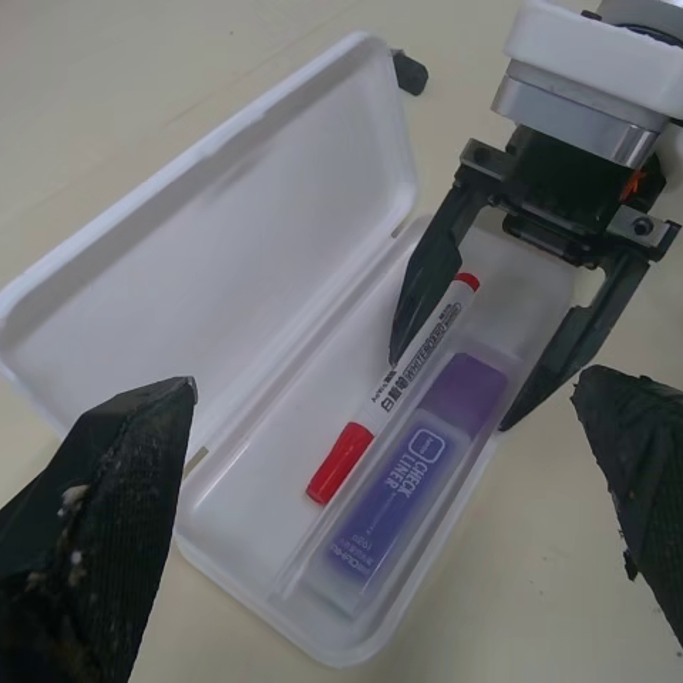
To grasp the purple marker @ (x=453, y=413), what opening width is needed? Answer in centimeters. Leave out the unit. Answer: 2.3
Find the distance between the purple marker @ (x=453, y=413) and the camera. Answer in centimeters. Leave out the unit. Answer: 22.6
